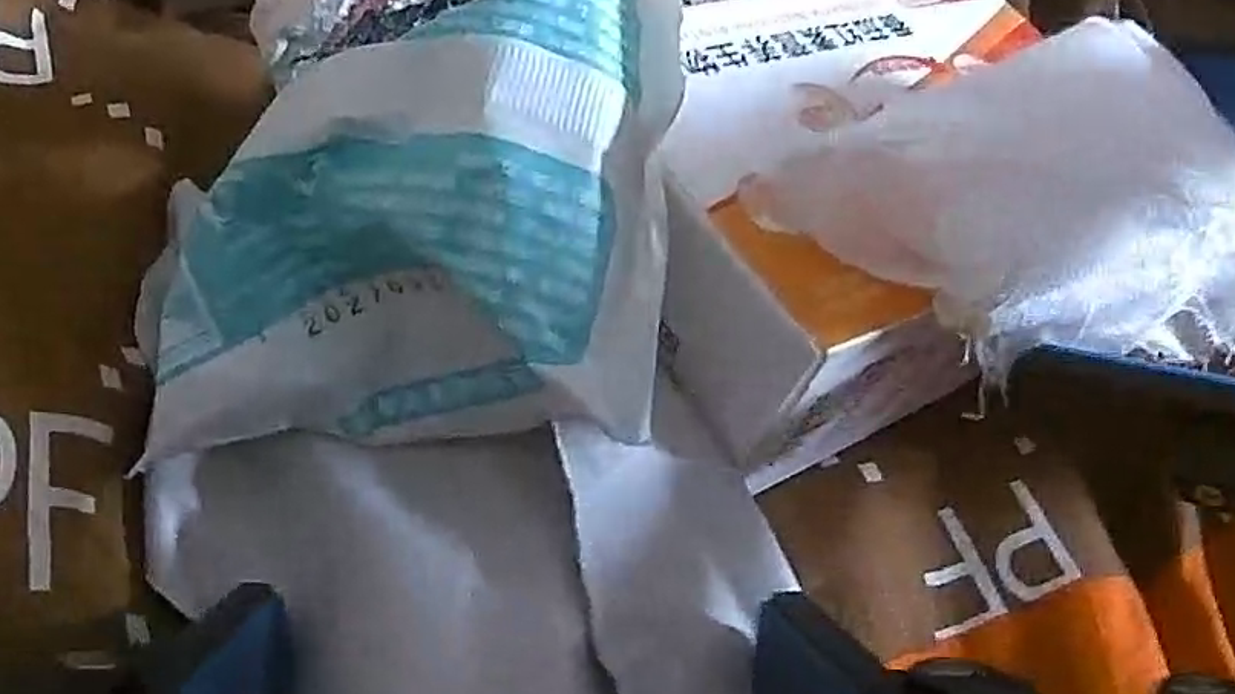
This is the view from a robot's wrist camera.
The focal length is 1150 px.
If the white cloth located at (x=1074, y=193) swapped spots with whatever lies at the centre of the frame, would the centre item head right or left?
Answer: right
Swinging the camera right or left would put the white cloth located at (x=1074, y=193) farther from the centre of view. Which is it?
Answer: left
